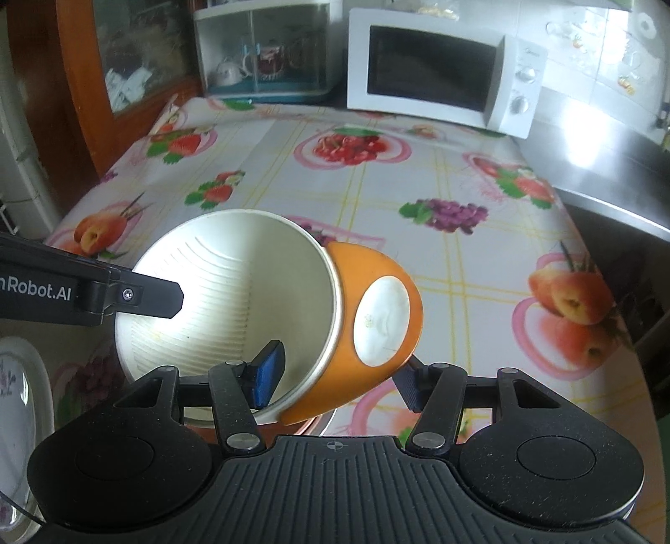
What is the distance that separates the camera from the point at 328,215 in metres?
0.35

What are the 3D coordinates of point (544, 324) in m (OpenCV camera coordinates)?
(0.202, 0.046, 0.254)

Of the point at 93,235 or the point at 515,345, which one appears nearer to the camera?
the point at 515,345

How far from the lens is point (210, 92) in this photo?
72.0 centimetres

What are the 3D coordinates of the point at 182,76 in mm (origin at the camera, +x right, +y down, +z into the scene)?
(-442, -578, 686)

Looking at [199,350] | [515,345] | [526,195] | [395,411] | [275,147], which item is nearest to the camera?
[199,350]

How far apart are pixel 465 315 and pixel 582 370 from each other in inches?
5.19

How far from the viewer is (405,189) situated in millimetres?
393

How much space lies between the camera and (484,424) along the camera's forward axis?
0.19m

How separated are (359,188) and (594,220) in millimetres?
534

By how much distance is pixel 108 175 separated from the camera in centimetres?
43.8

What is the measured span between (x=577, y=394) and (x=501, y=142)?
54.9 centimetres

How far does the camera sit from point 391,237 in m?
0.33

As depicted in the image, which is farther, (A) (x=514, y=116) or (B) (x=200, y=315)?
(A) (x=514, y=116)

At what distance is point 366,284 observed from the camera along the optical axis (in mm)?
129

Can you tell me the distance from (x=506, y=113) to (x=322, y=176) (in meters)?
0.47

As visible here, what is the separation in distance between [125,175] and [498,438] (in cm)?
59.0

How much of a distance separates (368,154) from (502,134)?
383 mm

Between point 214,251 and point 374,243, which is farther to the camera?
point 374,243

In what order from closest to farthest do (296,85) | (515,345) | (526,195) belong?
(515,345), (526,195), (296,85)

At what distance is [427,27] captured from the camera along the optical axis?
45.3cm

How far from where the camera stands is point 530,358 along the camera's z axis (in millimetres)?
232

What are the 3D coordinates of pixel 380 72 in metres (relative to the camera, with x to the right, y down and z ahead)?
(0.091, -0.428, 0.549)
